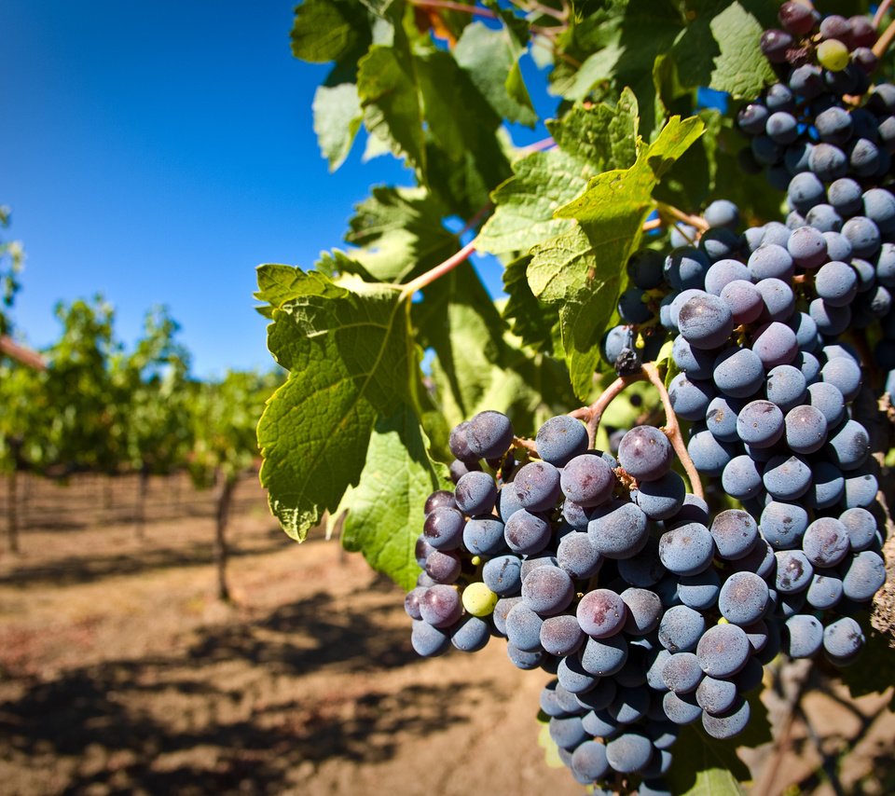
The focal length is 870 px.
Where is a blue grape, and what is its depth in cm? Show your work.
Position in the image: (618, 529)
Edges: (587, 533), (647, 527)
Apparent span = sqrt((647 - 587)^2 + (533 - 527)^2) = 60 px
Actual span: about 1.3 cm
Distance from the camera = focal length * actual span / apparent span = 870 * 1.3 / 60 = 18.9 cm
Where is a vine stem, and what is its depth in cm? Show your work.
Position in the image: (674, 431)
Edges: (648, 363), (702, 499)
Apparent span = sqrt((702 - 648)^2 + (499 - 363)^2) = 146 px
Actual span: about 3.5 cm
Distance from the camera = focal length * actual span / apparent span = 870 * 3.5 / 146 = 20.9 cm
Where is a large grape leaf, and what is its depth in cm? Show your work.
Position in the image: (603, 248)
Edges: (575, 393), (676, 116)
Apparent span = sqrt((676 - 575)^2 + (393 - 116)^2) = 295 px
Actual span: about 7.7 cm
Distance from the camera = focal length * actual span / apparent span = 870 * 7.7 / 295 = 22.7 cm
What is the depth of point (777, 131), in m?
0.244
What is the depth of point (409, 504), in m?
0.277
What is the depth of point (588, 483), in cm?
19.0
